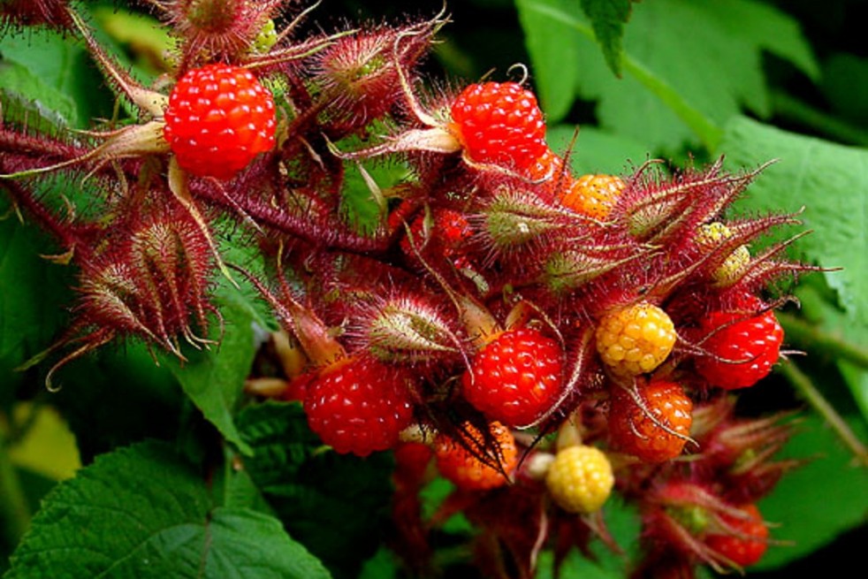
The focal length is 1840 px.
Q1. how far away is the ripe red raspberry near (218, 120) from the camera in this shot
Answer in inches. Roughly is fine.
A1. About 7 inches from the camera.

